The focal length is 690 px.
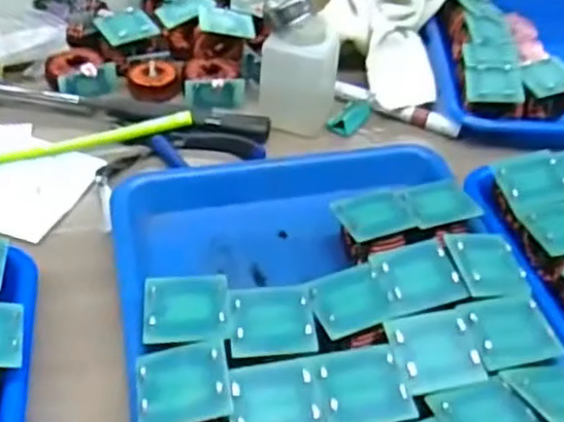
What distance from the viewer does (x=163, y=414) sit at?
13.42 inches

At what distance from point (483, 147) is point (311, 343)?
297 millimetres

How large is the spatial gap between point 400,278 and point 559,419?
0.115 metres

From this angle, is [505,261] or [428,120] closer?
[505,261]

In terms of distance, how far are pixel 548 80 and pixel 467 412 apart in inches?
13.56

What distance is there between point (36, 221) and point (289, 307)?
21.5cm

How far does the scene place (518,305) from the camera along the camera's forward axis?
408 millimetres

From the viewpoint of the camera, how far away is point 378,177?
532 mm

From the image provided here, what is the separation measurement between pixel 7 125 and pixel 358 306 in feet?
1.127

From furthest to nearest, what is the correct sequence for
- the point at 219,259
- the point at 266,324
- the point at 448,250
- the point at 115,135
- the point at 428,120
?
the point at 428,120
the point at 115,135
the point at 219,259
the point at 448,250
the point at 266,324

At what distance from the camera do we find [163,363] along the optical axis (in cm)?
36.0

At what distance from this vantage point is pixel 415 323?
1.277 feet

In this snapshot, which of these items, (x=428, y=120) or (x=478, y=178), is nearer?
(x=478, y=178)

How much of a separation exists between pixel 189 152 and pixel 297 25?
0.134 m

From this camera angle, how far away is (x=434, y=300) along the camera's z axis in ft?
1.330

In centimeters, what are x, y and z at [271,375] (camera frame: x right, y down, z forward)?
(-0.5, 8.5, 35.9)

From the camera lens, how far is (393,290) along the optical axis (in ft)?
1.330

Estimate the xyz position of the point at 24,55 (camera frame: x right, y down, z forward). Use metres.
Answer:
(-0.220, -0.134, 0.588)

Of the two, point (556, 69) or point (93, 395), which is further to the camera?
point (556, 69)

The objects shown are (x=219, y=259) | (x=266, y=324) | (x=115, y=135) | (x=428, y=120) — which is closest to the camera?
(x=266, y=324)

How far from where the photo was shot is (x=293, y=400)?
1.151ft

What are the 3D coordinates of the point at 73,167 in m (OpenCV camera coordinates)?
(-0.163, -0.034, 0.539)

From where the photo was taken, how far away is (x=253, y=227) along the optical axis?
504 millimetres
